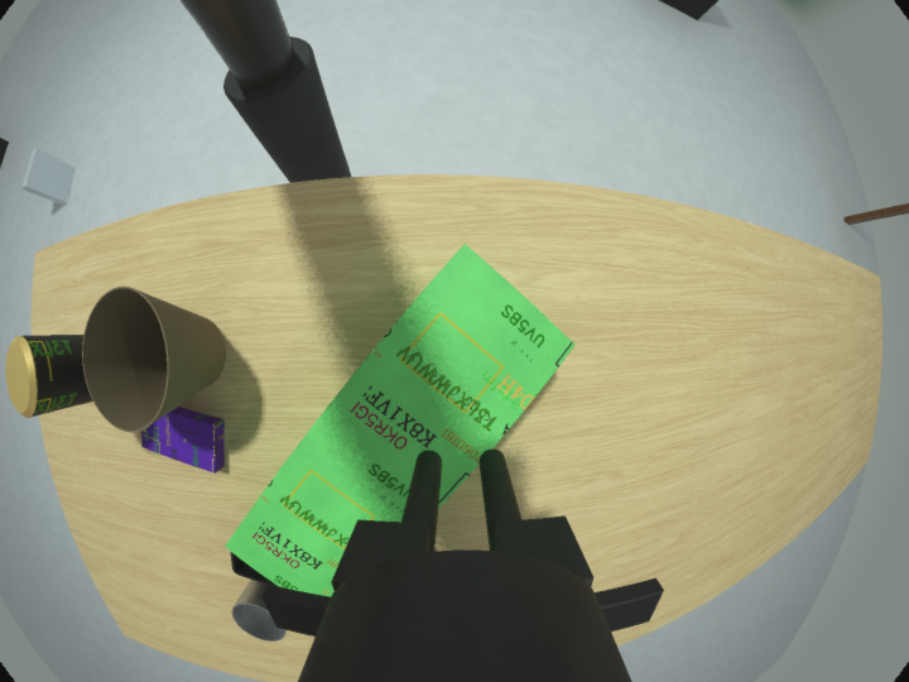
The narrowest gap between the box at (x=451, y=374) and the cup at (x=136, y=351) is 0.077 m.
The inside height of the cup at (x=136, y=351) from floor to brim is 0.090 m.
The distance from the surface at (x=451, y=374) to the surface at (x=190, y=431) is 0.218 m.
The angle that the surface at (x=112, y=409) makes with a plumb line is 8°.
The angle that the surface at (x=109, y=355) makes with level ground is 81°.
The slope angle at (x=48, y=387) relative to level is 90°.
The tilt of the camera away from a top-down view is 8°.
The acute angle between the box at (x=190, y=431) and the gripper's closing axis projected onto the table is 10°.
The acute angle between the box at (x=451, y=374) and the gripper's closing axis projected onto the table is 49°.
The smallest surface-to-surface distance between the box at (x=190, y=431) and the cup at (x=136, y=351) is 0.019 m.
